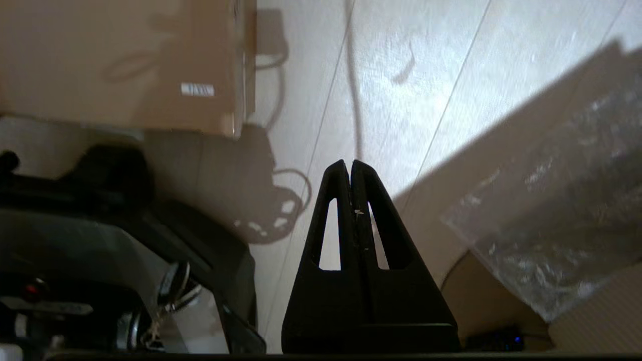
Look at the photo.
What depth would a depth sensor at the camera report for the shoebox at (116, 54) (cm)? Somewhere near 37.8 centimeters.
how far apart the spot at (602, 66) and the shoebox at (116, 54)
Give it in cm. 71.0 centimeters
What's the range from the camera to the spot at (131, 46) (cm)? It's roughly 37.6 centimeters from the lens.
What distance is the spot at (265, 296) from the camera at (cm)? It's 73.5 centimeters away.
Are the camera and the spot at (179, 250) separated by more than 20 centimeters? (Y/N) Y.
camera to the spot at (602, 66) distance pls
Give it in cm. Depth: 51.6 centimeters.
